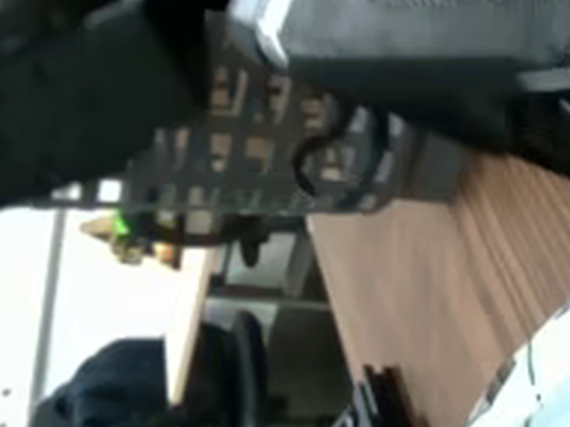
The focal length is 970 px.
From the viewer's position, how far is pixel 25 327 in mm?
3026

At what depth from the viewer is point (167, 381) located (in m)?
2.602

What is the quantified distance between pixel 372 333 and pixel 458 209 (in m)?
0.156

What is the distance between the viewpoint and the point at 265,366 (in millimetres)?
2741

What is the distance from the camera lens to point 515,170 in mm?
479

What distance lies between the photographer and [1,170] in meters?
0.283

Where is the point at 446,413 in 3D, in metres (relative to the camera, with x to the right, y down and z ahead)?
(0.091, 0.111, 0.524)

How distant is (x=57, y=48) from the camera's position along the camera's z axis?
25.8 cm

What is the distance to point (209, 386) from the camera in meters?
2.600

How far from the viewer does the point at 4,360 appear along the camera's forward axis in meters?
3.035

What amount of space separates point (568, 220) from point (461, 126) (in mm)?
242

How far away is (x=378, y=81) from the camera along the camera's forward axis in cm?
14.7

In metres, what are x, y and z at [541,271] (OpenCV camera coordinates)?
(0.120, 0.027, 0.434)

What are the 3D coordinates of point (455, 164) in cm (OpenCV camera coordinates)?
(9.9, -2.8, 54.6)
